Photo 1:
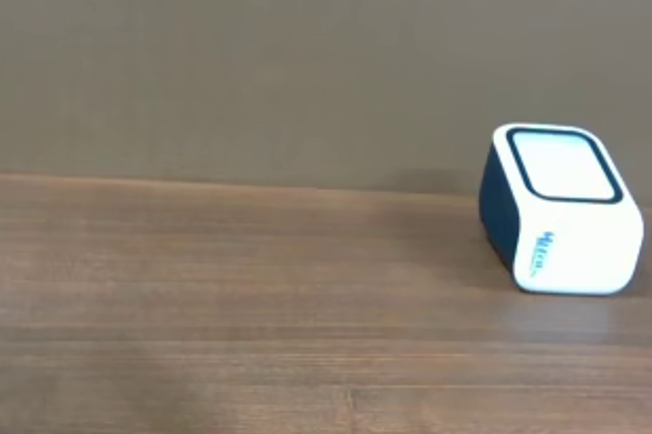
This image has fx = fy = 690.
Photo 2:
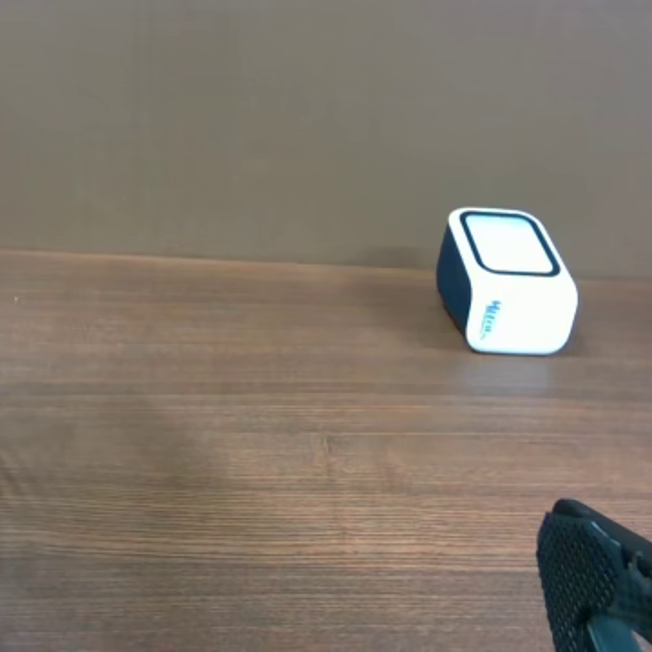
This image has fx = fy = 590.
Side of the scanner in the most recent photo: right.
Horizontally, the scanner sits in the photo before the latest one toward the right.
